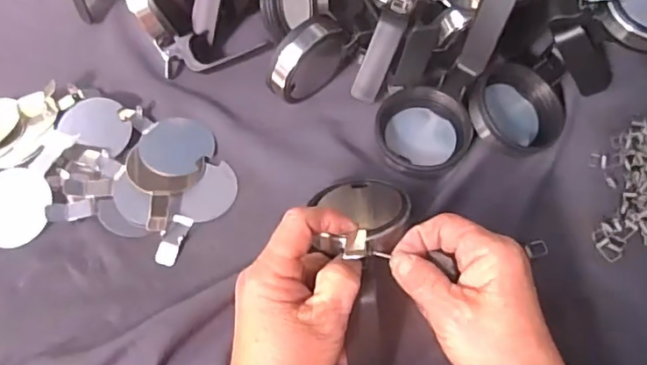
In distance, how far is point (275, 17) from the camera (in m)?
0.483

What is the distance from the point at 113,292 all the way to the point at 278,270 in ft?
0.447

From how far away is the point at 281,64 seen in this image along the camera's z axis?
15.76 inches

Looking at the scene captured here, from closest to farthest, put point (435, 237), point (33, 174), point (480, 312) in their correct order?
point (480, 312)
point (435, 237)
point (33, 174)

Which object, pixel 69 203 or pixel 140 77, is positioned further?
pixel 140 77

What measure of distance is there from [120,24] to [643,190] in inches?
17.48

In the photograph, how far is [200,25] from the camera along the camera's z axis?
1.500 ft

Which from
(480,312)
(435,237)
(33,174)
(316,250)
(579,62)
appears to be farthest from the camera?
(579,62)

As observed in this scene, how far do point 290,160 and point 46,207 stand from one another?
0.179 meters

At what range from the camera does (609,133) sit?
429 millimetres

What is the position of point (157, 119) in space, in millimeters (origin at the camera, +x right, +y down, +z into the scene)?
(-133, -50, 435)

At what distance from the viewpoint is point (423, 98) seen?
41.8cm

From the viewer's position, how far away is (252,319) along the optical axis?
0.979 feet

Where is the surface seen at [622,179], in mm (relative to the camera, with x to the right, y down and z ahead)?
(222, -2, 408)

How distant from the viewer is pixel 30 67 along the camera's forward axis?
0.465 meters

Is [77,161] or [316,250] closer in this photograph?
[316,250]

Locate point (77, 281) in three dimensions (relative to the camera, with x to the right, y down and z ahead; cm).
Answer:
(-16.8, 6.7, 37.2)

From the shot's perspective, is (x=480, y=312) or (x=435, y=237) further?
(x=435, y=237)

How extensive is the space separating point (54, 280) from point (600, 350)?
14.21 inches

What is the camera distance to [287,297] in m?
0.298

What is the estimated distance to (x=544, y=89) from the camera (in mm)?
419

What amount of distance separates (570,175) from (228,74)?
0.284 meters

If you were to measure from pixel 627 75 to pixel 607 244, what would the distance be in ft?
0.541
